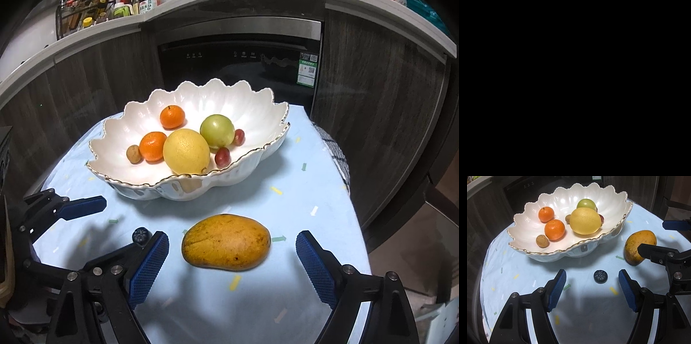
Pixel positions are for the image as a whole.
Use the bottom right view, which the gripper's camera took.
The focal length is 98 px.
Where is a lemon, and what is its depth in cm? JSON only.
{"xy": [585, 220], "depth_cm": 16.9}
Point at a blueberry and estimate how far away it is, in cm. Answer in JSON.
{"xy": [600, 276], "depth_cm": 14.0}
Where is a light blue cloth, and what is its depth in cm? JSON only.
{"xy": [578, 312], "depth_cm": 11.3}
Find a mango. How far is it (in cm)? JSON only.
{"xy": [636, 242], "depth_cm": 14.8}
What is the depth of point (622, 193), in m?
0.204
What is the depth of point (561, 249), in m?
0.183
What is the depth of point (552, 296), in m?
0.070
